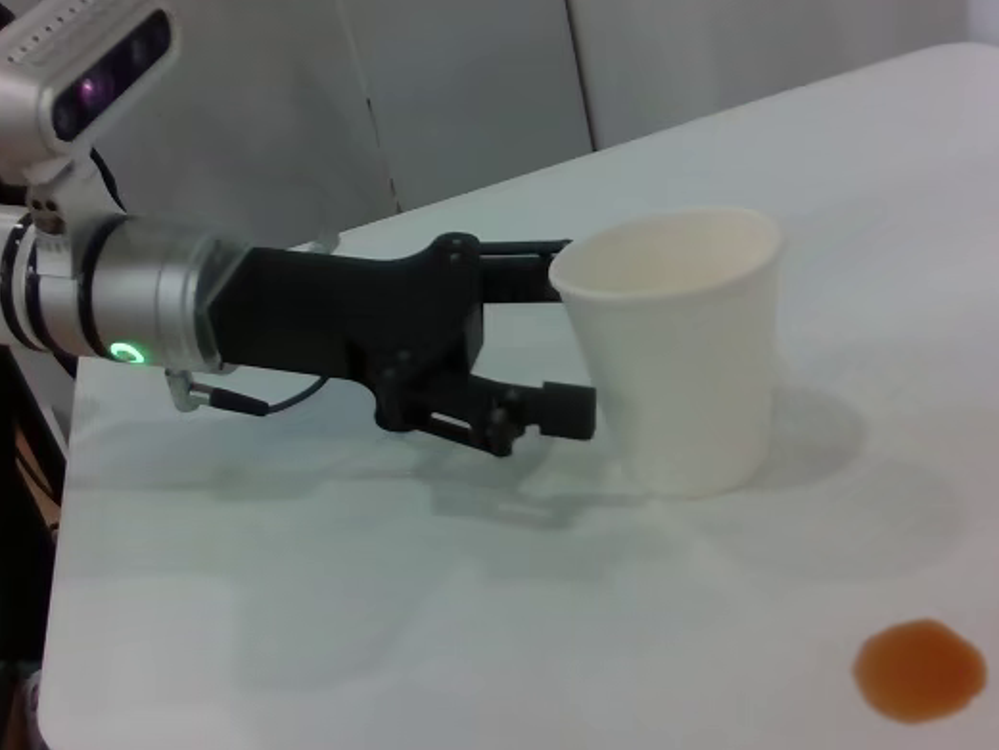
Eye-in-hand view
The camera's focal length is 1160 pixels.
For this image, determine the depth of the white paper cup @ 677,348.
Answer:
Depth: 36.3 centimetres.
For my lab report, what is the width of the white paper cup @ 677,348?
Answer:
Around 6.3 centimetres across.
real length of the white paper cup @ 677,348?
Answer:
around 9.8 centimetres
